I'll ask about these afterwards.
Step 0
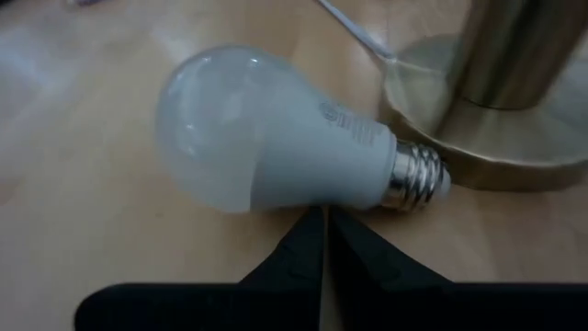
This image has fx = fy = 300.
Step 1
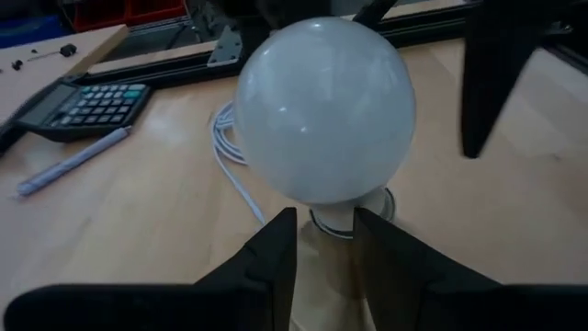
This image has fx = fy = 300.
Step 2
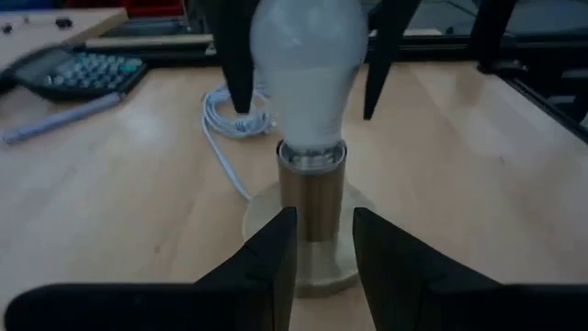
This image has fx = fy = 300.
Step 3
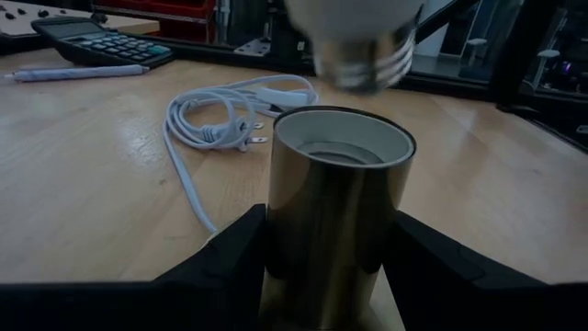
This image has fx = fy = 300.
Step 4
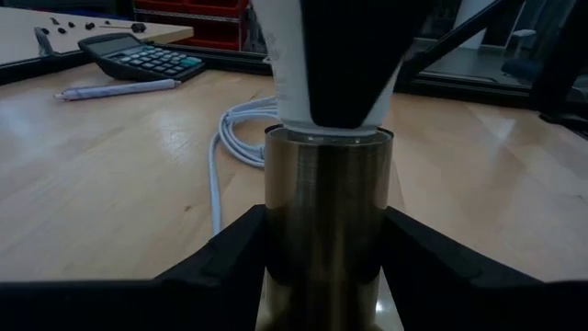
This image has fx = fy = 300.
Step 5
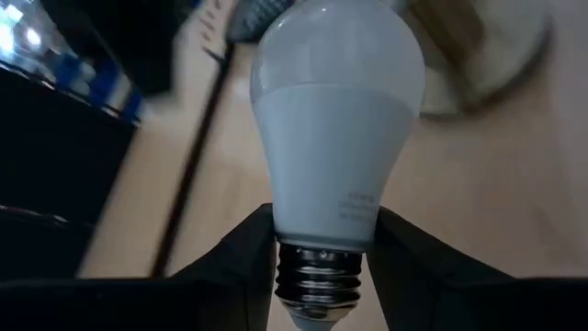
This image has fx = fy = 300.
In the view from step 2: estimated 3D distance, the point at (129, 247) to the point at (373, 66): 20.4 centimeters
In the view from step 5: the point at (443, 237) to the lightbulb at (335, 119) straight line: 13.2 centimeters
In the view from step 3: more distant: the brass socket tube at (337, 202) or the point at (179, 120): the point at (179, 120)
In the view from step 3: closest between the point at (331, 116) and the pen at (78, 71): the point at (331, 116)
